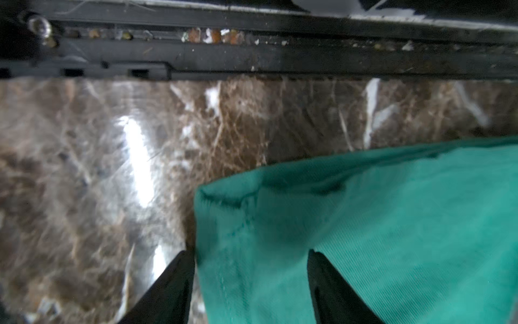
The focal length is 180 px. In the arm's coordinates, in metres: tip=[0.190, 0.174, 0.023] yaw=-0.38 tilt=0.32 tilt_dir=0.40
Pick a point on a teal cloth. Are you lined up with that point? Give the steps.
Teal cloth: at (409, 215)
Going straight down, the gripper lands at: (250, 244)
Gap right in the image ≈ 0.096 m
Gap up in the image ≈ 0.014 m
Image right, in the arm's axes = (cos(yaw), sin(yaw)) = (cos(-0.38), sin(-0.38)) = (0.929, -0.371)
Image up, in the arm's axes = (-sin(yaw), cos(yaw)) = (0.371, 0.929)
Move = gap right · image right + gap up · image up = 0.096 · (0.929, -0.371) + 0.014 · (0.371, 0.929) = (0.094, -0.023) m
Target = tip + move = (0.190, 0.174) + (0.094, -0.023) = (0.284, 0.151) m
Length of the move = √(0.094² + (-0.023)²) = 0.097 m
Lined up (within 0.02 m)? 0.097 ≥ 0.02, so no
